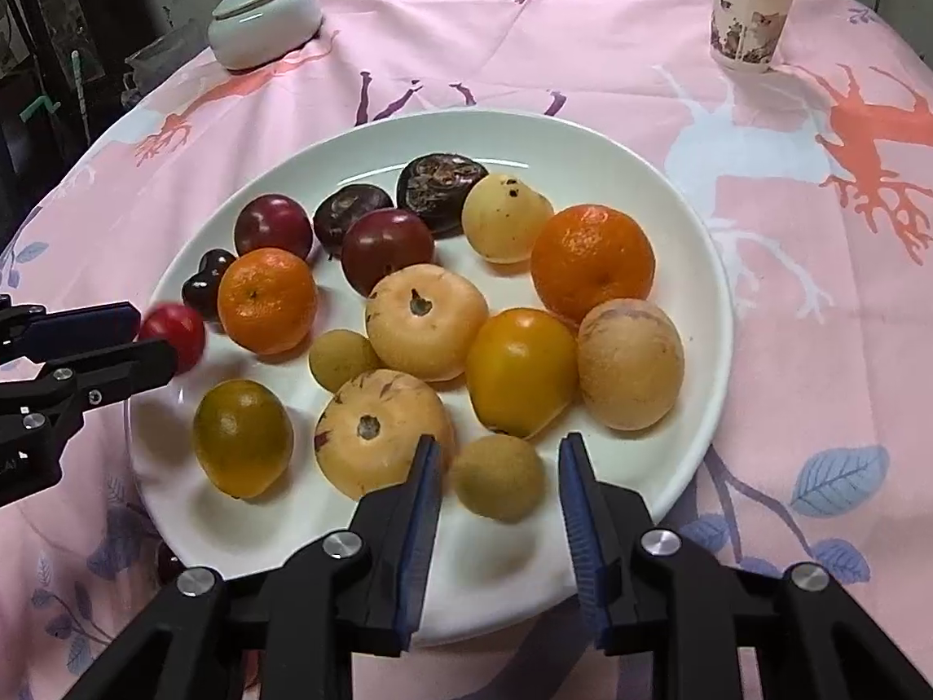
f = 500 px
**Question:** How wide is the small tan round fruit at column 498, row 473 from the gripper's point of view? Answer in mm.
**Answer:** Somewhere near 30 mm.

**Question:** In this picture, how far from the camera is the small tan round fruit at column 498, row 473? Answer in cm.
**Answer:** 14.6 cm from the camera.

